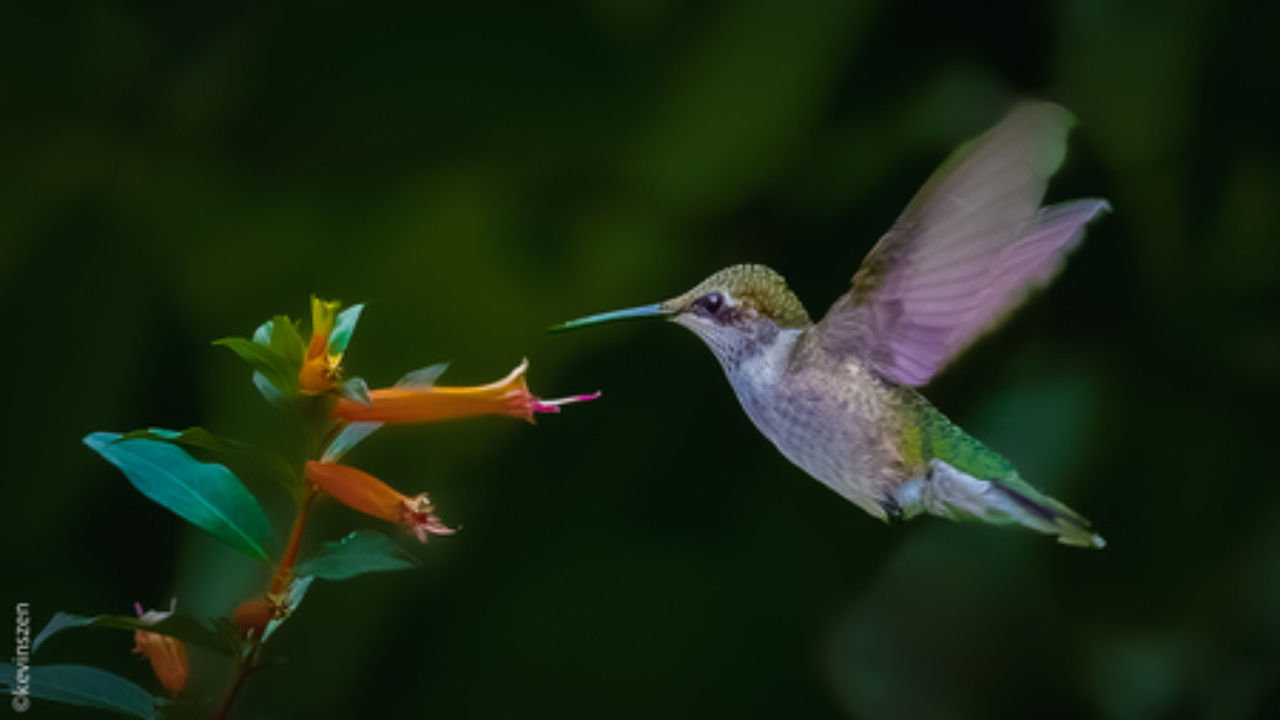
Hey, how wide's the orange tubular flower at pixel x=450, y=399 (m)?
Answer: 0.007 m
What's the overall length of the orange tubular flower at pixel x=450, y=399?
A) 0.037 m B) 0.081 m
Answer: A)
